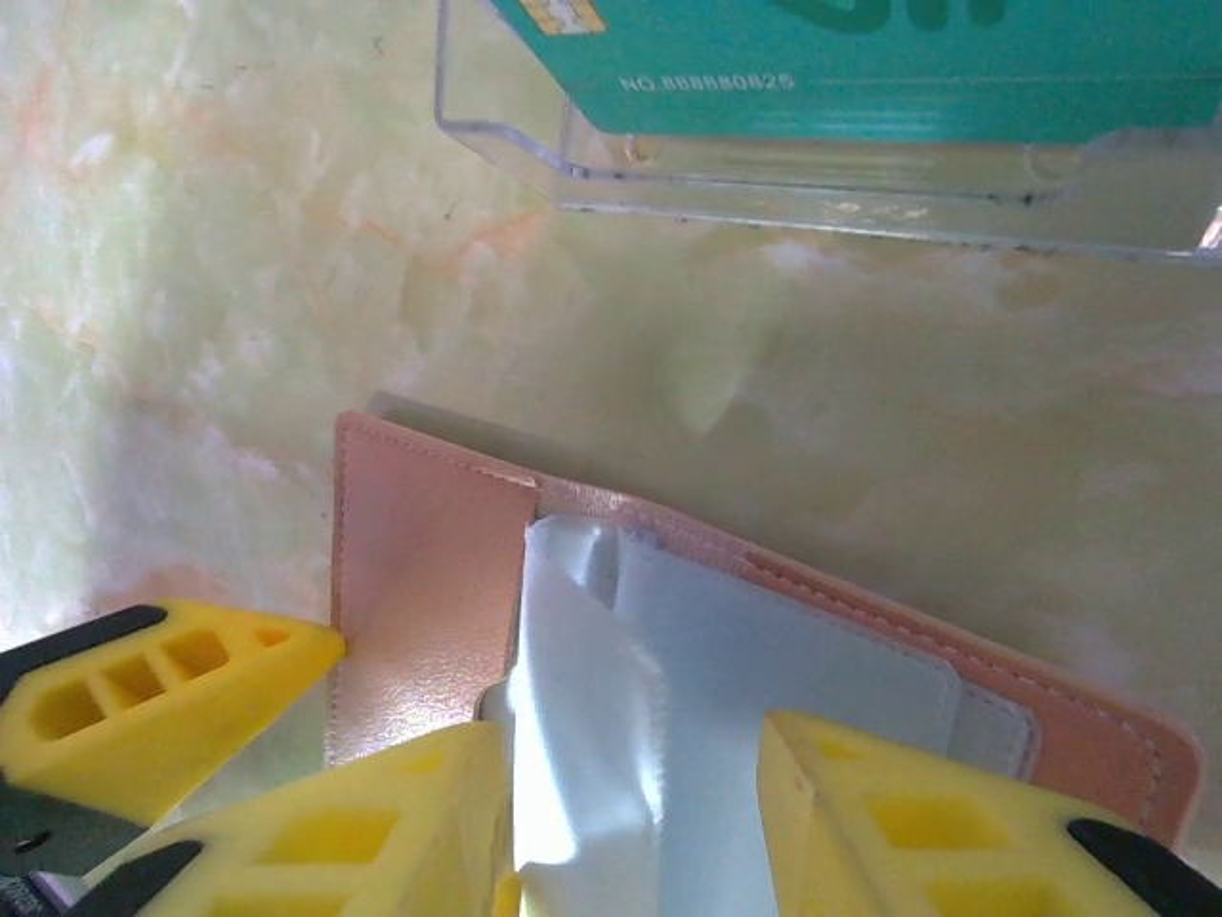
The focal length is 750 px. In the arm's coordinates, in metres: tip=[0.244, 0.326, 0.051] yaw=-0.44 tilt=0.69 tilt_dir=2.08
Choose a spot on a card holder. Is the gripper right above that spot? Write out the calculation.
Card holder: at (434, 514)
Spot straight below the gripper: (735, 677)
Error right in the picture ≈ -0.068 m
Error up in the picture ≈ 0.022 m
Picture right, in the arm's axes = (cos(yaw), sin(yaw)) = (cos(-0.44), sin(-0.44)) = (0.905, -0.426)
Picture up, in the arm's axes = (-sin(yaw), cos(yaw)) = (0.426, 0.905)
Move = error right · picture right + error up · picture up = -0.068 · (0.905, -0.426) + 0.022 · (0.426, 0.905) = (-0.052, 0.049) m
Target = tip + move = (0.244, 0.326) + (-0.052, 0.049) = (0.192, 0.375) m
Distance to move = √((-0.052)² + 0.049²) = 0.071 m
Lined up (within 0.02 m)? 0.071 ≥ 0.02, so no
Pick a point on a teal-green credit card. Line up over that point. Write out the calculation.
Teal-green credit card: at (965, 71)
Spot straight below the gripper: (735, 677)
Error right in the picture ≈ 0.035 m
Error up in the picture ≈ 0.080 m
Picture right, in the arm's axes = (cos(yaw), sin(yaw)) = (cos(-0.44), sin(-0.44)) = (0.905, -0.426)
Picture up, in the arm's axes = (-sin(yaw), cos(yaw)) = (0.426, 0.905)
Move = error right · picture right + error up · picture up = 0.035 · (0.905, -0.426) + 0.080 · (0.426, 0.905) = (0.066, 0.057) m
Target = tip + move = (0.244, 0.326) + (0.066, 0.057) = (0.310, 0.383) m
Distance to move = √(0.066² + 0.057²) = 0.087 m
Already lined up (within 0.02 m)? 0.087 ≥ 0.02, so no
